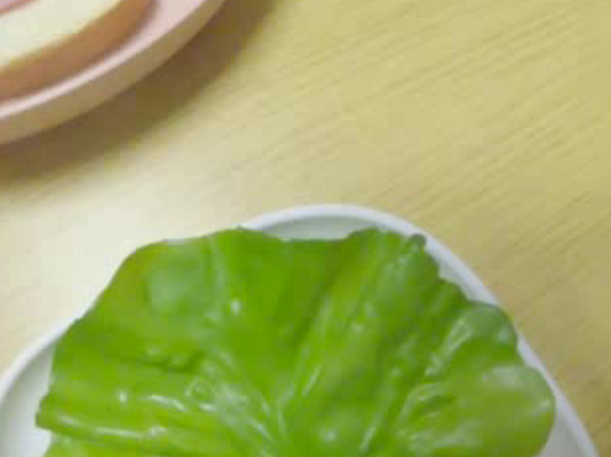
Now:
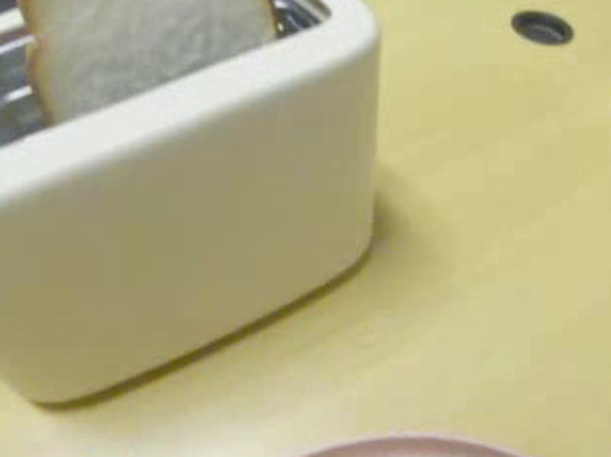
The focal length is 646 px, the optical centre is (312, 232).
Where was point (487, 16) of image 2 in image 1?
out of view
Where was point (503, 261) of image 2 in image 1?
out of view
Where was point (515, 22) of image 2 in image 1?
out of view
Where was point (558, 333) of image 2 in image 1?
out of view
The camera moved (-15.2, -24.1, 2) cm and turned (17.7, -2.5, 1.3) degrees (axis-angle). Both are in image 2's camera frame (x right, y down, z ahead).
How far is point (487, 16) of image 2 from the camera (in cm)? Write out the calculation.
In image 1: out of view, so can't triangulate
Estimated depth ≈ 53.6 cm
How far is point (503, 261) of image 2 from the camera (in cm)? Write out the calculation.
In image 1: out of view, so can't triangulate
Estimated depth ≈ 35.7 cm
